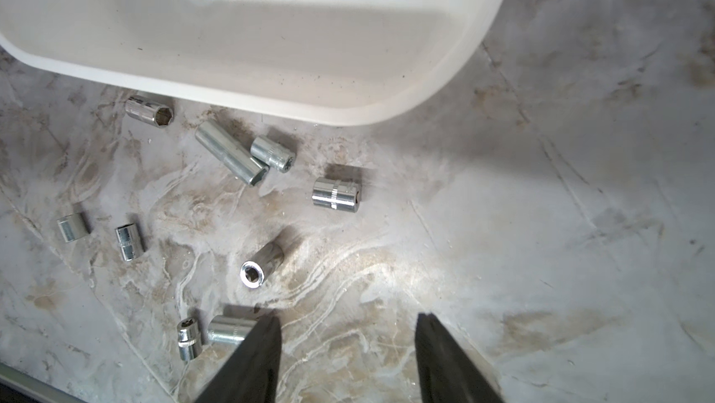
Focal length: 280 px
Q1. What forward distance along the tool axis separates the fingertips from the short socket? Answer in a sentence.
A1. That'd be 75 millimetres.

Q2. What left-right and up-down translation of the end effector aligns it with the short socket, leaving depth alone? Tell me briefly.
A2. Roughly 9 millimetres to the left and 4 millimetres up.

